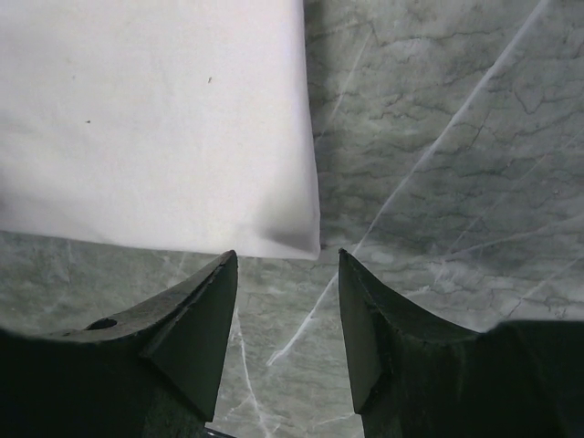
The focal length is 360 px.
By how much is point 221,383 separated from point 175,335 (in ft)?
0.669

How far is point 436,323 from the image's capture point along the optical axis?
0.078m

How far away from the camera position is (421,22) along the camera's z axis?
0.120 metres

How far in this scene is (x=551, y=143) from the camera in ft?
0.416

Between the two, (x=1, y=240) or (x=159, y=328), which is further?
(x=1, y=240)

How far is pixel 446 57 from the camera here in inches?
4.85

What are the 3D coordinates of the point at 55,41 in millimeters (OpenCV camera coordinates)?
(-102, -73, 147)

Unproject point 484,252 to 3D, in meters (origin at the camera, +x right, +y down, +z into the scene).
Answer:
(0.080, 0.015, 0.154)

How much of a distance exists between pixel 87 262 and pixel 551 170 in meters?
0.258

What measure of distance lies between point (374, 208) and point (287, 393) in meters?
0.154

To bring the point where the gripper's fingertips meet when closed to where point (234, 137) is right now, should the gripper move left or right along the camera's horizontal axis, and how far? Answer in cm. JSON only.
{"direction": "left", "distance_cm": 2.1}

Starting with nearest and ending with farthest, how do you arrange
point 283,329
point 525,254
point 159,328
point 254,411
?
point 159,328 < point 525,254 < point 283,329 < point 254,411

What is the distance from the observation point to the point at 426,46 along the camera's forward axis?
123 mm

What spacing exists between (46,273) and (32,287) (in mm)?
29

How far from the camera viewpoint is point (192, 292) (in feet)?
0.326

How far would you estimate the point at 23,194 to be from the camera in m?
0.191

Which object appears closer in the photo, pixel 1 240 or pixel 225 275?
pixel 225 275

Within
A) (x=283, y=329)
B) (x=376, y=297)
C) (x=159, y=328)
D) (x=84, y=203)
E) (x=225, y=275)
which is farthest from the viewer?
(x=283, y=329)

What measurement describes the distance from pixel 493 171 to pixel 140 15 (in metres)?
0.146

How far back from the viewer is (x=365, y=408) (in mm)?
88

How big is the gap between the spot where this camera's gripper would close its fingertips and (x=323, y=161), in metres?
0.046

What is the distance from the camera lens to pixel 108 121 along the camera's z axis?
0.157 m

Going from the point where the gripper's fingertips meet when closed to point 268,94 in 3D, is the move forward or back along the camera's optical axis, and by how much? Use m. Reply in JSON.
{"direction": "back", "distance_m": 0.018}

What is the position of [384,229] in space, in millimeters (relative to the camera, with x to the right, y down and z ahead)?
(38, 5, 162)

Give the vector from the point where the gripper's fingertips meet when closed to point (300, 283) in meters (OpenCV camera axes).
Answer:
(0.006, 0.017, 0.041)

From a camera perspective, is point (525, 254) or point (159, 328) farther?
point (525, 254)

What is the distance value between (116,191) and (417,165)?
0.458 feet
